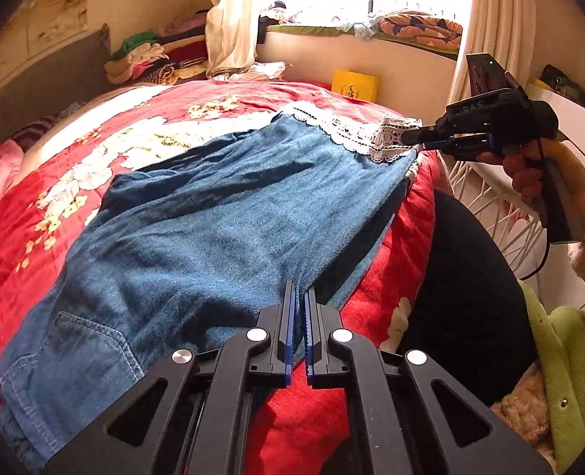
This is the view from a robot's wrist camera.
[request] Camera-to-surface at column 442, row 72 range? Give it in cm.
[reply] 97cm
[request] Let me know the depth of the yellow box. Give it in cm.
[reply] 122cm
